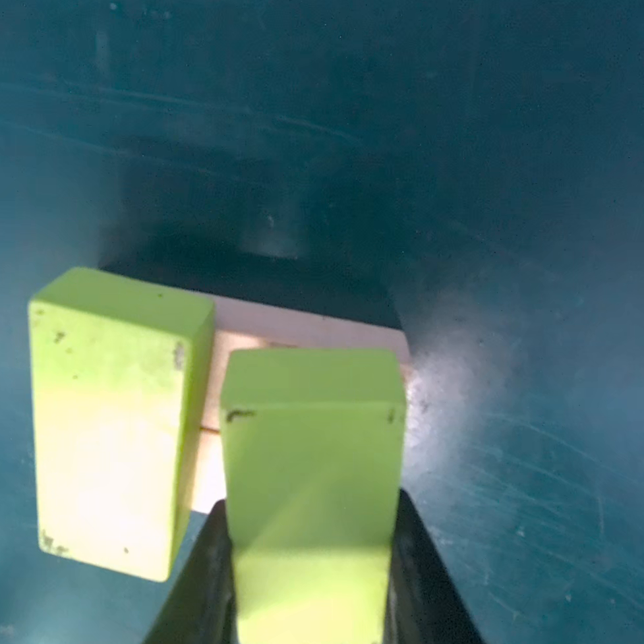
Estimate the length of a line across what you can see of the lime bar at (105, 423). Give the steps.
True size ≈ 6.0 cm
Opposite edges: (86, 562), (127, 278)
Size in the image = sqrt((127 - 86)^2 + (562 - 278)^2) = 287 px
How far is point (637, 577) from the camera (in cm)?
12.0
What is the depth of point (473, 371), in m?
0.104
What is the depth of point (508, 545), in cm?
12.1
